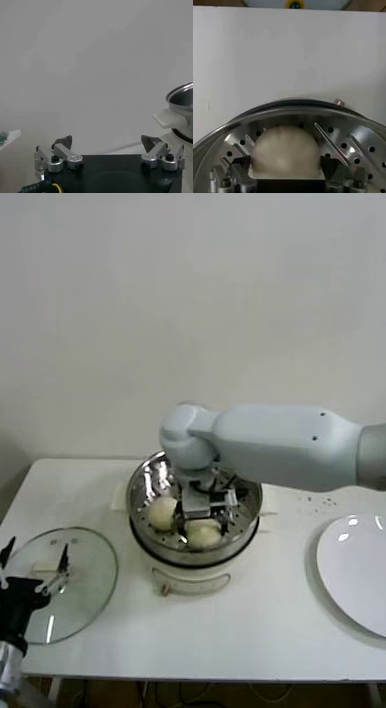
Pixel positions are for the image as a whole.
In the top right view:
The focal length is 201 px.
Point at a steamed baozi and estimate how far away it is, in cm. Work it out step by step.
Position in the image: (285, 151)
Edges: (251, 152), (320, 152)
Size in pixels = 320 - 251 = 69 px
True size ≈ 8.1 cm
Distance from the camera = focal length · true size / size in pixels = 201 · 8.1 / 69 = 23.6 cm
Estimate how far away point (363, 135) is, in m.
0.23
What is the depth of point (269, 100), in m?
0.39
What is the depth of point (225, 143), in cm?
24.3
